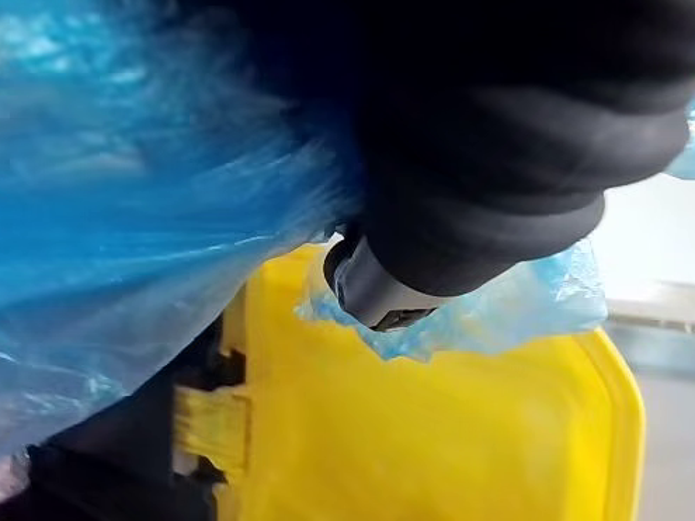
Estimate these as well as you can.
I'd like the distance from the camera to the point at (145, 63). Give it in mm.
about 93 millimeters
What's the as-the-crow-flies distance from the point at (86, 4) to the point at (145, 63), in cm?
about 2 centimeters
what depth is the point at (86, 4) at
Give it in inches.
about 3 inches
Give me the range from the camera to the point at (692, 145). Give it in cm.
about 10 centimeters
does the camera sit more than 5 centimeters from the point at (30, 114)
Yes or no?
yes
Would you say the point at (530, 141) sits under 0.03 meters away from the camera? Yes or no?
no
